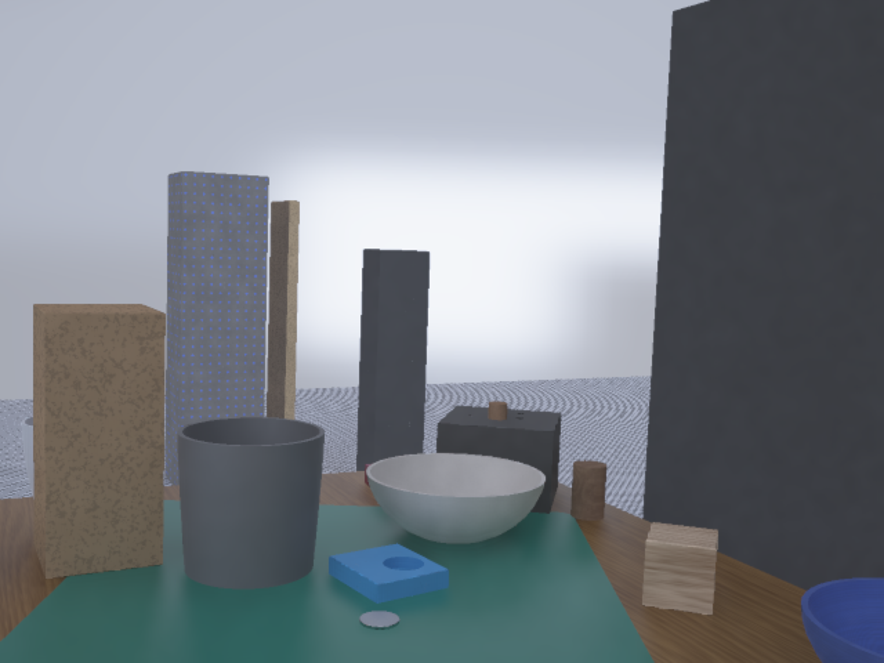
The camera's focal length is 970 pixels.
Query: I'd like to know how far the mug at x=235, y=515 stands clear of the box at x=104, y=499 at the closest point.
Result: 0.9 centimetres.
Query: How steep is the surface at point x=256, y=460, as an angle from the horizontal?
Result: 88 deg.
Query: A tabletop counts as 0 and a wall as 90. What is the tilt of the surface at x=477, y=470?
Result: 68 deg.
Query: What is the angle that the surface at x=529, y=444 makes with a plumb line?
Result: 0 deg.
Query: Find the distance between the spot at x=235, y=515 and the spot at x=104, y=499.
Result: 9.2 centimetres.
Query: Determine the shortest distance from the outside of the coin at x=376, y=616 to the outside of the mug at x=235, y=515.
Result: 7.2 centimetres.
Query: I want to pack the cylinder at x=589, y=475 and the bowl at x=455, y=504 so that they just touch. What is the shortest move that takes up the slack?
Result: 4.3 centimetres.
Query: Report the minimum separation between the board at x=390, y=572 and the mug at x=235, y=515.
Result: 1.2 centimetres.
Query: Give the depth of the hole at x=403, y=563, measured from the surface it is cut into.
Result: 0.8 centimetres.
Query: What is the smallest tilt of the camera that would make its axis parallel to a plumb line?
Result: 84 deg.
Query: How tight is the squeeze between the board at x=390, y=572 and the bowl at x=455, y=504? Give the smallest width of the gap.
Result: 2.5 centimetres.
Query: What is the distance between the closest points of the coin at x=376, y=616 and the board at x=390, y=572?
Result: 1.6 centimetres.
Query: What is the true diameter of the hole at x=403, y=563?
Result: 2.7 centimetres.
